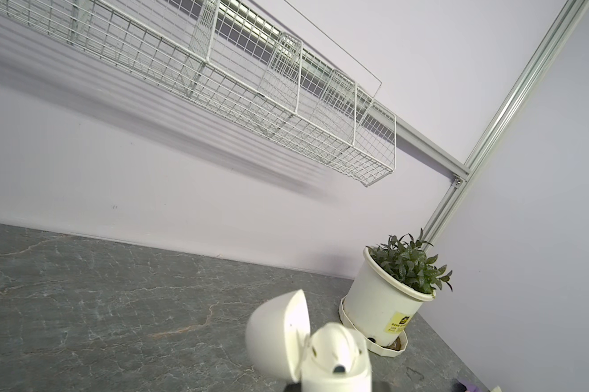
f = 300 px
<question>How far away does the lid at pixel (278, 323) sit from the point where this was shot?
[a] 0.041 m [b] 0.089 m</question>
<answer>[b]</answer>
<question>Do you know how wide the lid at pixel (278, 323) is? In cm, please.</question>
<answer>1.9 cm</answer>
